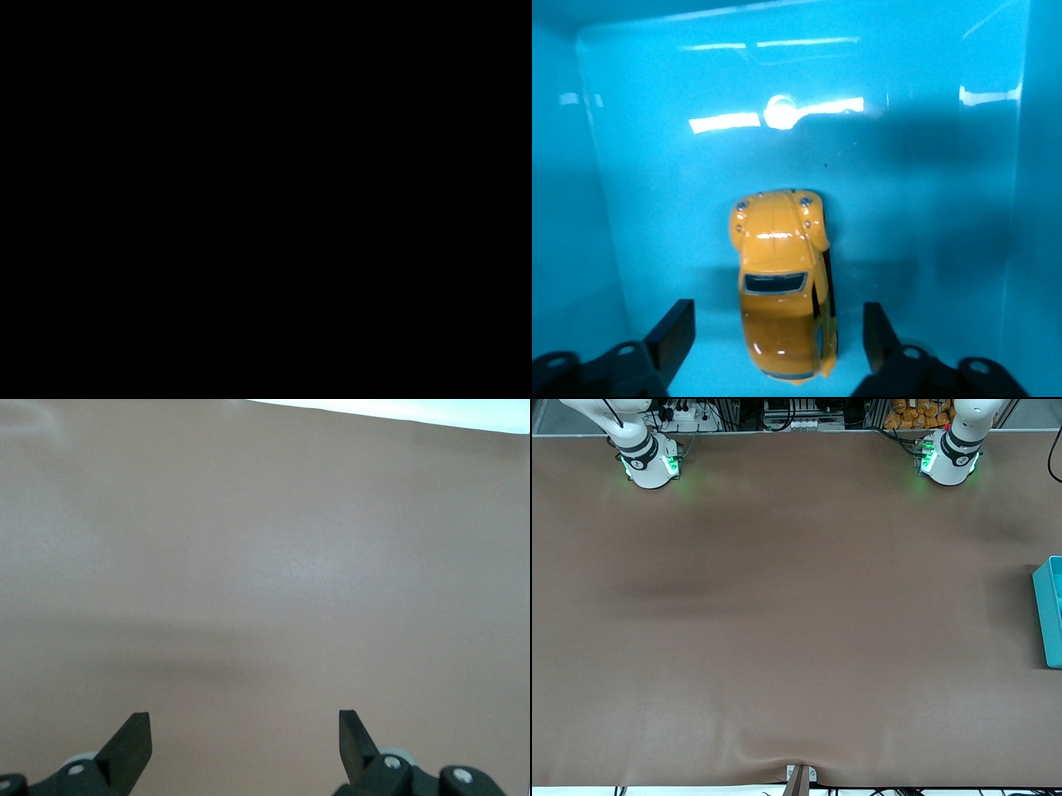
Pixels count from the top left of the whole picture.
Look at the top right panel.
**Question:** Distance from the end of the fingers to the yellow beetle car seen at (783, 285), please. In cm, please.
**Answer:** 3.5

